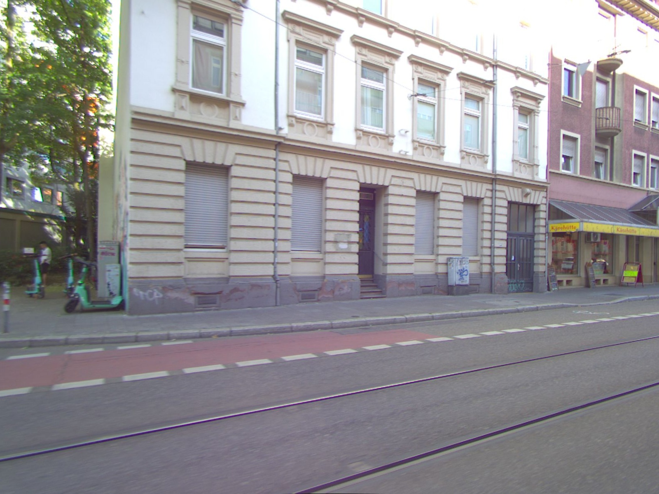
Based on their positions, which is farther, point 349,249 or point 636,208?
point 636,208

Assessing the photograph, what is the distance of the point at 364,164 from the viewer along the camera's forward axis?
12614mm

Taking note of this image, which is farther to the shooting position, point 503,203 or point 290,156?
point 503,203

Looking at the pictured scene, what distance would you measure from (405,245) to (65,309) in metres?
9.61

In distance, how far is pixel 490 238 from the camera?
610 inches

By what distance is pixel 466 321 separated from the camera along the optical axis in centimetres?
925

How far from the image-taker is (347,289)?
12.3m

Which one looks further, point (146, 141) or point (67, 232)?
point (67, 232)

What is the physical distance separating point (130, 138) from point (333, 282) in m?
6.33

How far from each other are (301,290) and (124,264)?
4.54 m

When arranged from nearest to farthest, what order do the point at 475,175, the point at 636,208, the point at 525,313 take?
the point at 525,313
the point at 475,175
the point at 636,208

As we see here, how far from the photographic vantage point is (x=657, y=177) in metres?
22.3

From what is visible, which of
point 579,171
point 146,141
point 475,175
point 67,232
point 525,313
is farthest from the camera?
point 67,232

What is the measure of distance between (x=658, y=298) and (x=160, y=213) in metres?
16.7

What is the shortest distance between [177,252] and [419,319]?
19.8 feet

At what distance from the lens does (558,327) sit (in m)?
8.40

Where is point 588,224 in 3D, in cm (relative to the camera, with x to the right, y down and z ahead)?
(1040, -87, 1613)

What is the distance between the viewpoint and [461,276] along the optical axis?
14.3 metres

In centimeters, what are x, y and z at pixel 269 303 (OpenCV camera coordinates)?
(-160, 145, 1083)

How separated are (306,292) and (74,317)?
5630 millimetres

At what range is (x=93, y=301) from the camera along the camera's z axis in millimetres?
9566

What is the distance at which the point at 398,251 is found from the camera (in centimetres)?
1331

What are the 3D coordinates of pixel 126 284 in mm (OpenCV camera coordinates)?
(-4578, 820, 9201)
